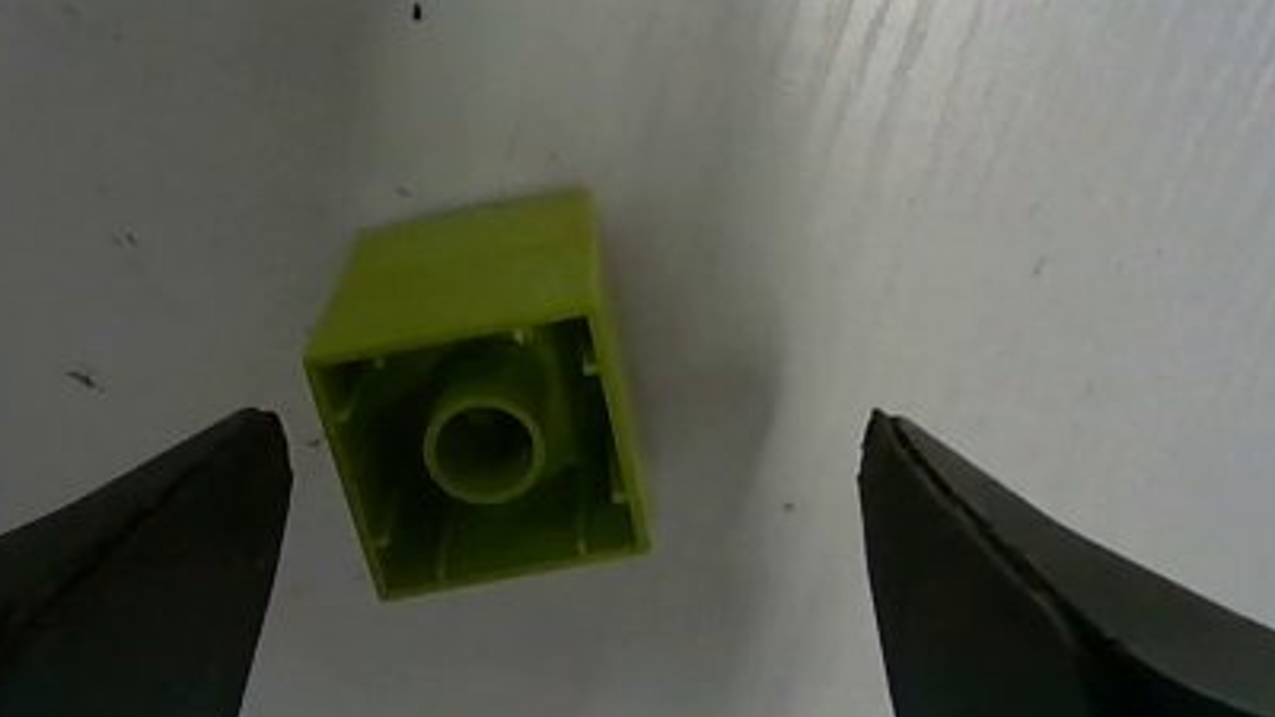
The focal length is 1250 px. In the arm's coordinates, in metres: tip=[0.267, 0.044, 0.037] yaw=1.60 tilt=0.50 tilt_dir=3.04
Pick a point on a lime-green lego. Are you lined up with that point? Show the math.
Lime-green lego: pixel (486, 399)
Spot straight below the gripper: (569, 431)
Offset right in the image ≈ -0.010 m
Offset up in the image ≈ 0.010 m
Image right, in the arm's axes = (cos(yaw), sin(yaw)) = (cos(1.60), sin(1.60)) = (-0.029, 1.000)
Image up, in the arm's axes = (-sin(yaw), cos(yaw)) = (-1.000, -0.029)
Move = offset right × image right + offset up × image up = -0.010 × (-0.029, 1.000) + 0.010 × (-1.000, -0.029) = (-0.010, -0.010) m
Target = tip + move = (0.267, 0.044) + (-0.010, -0.010) = (0.257, 0.034) m
Distance to move = √((-0.010)² + (-0.010)²) = 0.014 m
Lined up (within 0.02 m)? 0.014 < 0.02, so yes
